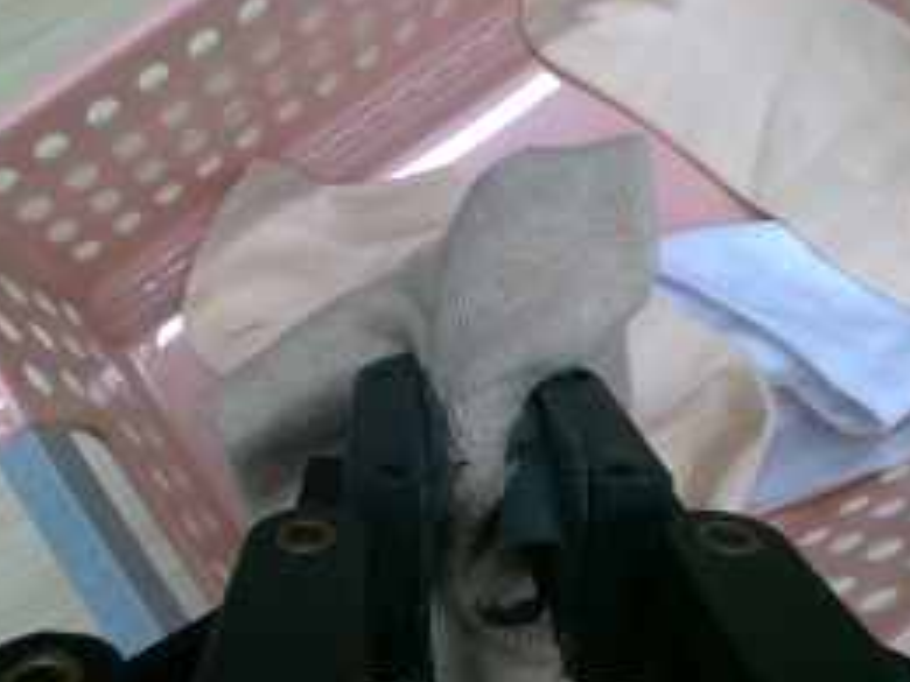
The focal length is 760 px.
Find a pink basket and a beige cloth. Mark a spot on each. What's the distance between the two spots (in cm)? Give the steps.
Pink basket: pixel (320, 68), depth ≈ 22.7 cm
Beige cloth: pixel (817, 103), depth ≈ 24.8 cm
Offset in the image plane ≈ 16.1 cm
Depth offset = 24.8 - 22.7 = 2.1 cm
Total distance = sqrt(offset in the image plane^2 + depth offset^2) = sqrt(16.1^2 + 2.1^2) = 16.2 cm
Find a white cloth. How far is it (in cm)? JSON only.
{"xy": [883, 372], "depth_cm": 20.5}
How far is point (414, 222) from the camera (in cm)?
24.4
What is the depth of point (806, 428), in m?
0.222
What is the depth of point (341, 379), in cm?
12.7
